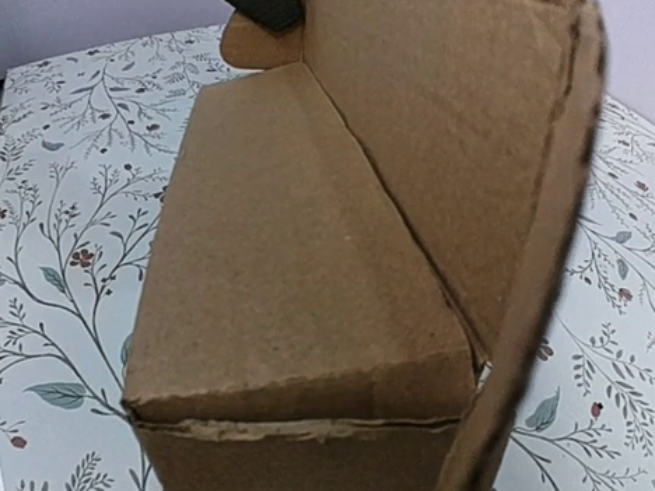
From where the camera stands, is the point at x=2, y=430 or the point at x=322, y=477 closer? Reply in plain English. Of the point at x=322, y=477 and the point at x=2, y=430, the one nearer the lens is the point at x=322, y=477.
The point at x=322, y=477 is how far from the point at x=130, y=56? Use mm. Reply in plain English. From the point at x=130, y=56 to the point at x=322, y=477 it is 550 mm.
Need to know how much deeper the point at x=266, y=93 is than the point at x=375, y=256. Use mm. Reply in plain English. How much farther the point at x=266, y=93 is than the point at x=375, y=256 from the camera: 83 mm.
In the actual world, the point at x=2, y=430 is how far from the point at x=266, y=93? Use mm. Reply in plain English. Measured in 3D, the distance from the point at x=2, y=430 to the point at x=266, y=93 is 195 mm.
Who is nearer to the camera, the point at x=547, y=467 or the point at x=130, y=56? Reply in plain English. Measured from the camera, the closer of the point at x=547, y=467 and the point at x=130, y=56 is the point at x=547, y=467.
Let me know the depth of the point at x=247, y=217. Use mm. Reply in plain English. Seen from the camera, the point at x=247, y=217 lies at a depth of 91 mm.
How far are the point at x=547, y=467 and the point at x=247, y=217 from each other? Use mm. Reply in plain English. A straight line from the point at x=547, y=467 to the point at x=247, y=217 would be 192 mm long.
